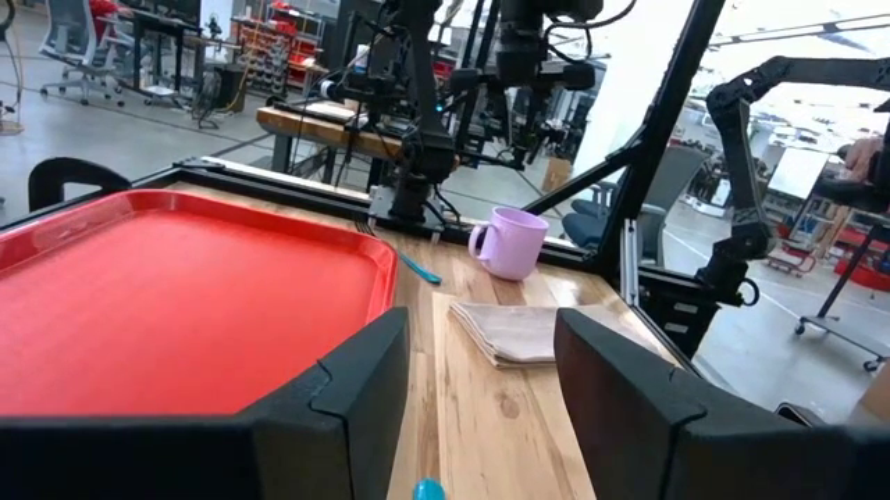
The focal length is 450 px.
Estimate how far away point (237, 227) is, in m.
0.596
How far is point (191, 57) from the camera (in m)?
4.832
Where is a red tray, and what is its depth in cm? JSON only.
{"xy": [181, 296], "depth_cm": 41.9}
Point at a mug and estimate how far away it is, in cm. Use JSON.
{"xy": [518, 228], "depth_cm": 64.2}
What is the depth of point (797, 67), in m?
0.732
